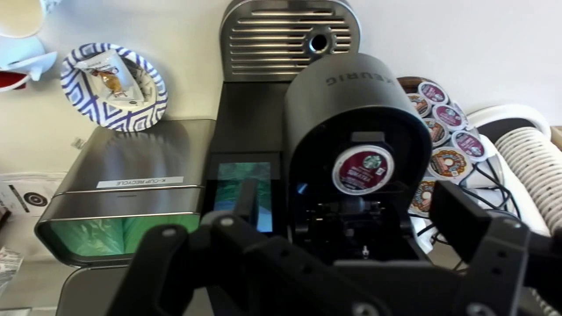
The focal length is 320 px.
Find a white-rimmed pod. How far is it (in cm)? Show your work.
Position in the image: (364, 170)
Edge pixels: (331, 177), (393, 163)
Size in pixels = √((393 - 331)² + (177 - 163)²) = 64 px
Actual size ≈ 5.1 cm
Depth = focal length × actual size / size in pixels = 320 × 5.1 / 64 = 25.5 cm
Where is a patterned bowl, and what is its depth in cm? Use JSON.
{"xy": [156, 81], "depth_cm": 48.5}
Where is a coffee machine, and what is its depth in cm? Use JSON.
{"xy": [250, 114], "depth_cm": 42.6}
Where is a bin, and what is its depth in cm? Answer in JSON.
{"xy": [145, 163], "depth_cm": 49.3}
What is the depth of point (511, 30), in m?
0.504
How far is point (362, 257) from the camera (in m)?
0.265
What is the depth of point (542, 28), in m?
0.505
